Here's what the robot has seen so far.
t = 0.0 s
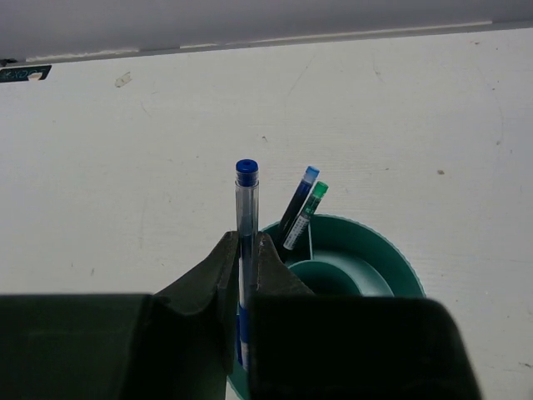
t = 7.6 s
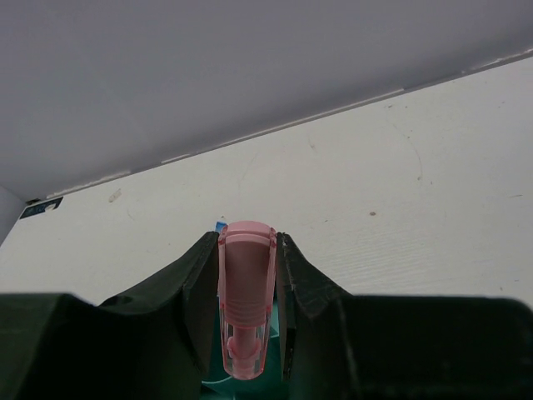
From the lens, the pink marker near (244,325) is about 15.3 cm away.
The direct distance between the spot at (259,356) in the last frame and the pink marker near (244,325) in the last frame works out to 2.3 cm.
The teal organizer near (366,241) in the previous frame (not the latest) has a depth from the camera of 26.4 cm.
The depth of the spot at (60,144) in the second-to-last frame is 47.5 cm.
